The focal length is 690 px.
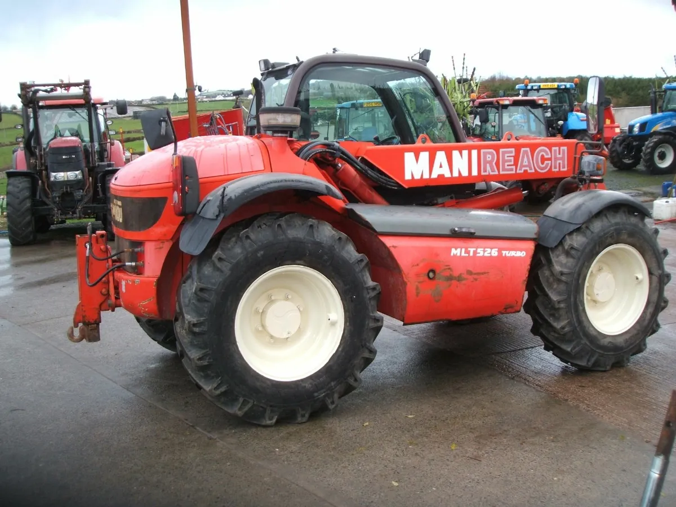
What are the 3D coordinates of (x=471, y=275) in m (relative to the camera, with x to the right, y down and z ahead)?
(0.87, 0.14, 4.46)

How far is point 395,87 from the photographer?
5105 mm

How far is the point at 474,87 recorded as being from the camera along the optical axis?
55.0 feet

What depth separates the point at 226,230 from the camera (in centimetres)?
398

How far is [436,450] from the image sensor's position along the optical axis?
3.72 meters

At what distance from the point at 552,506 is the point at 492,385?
60.3 inches

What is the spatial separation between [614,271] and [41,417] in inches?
161

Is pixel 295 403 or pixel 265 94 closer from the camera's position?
pixel 295 403

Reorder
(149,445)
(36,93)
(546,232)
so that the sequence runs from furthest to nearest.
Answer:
(36,93) > (546,232) > (149,445)

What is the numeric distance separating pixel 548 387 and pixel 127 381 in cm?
293

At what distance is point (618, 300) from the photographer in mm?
5105

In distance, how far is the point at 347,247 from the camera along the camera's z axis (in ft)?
13.4

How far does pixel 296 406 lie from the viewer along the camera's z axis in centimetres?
398

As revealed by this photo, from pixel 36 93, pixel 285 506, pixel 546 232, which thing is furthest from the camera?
pixel 36 93

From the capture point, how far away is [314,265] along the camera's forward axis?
3994mm

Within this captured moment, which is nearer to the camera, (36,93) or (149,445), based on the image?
(149,445)

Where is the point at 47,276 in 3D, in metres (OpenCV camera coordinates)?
(-3.76, 0.29, 8.88)

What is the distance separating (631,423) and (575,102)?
56.5 ft

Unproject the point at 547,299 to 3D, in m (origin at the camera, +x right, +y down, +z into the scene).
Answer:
(1.44, 0.32, 4.71)

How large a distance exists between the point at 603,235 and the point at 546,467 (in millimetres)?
1887

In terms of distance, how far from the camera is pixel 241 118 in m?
11.2

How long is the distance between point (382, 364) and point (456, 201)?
4.47ft

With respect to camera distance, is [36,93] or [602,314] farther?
[36,93]
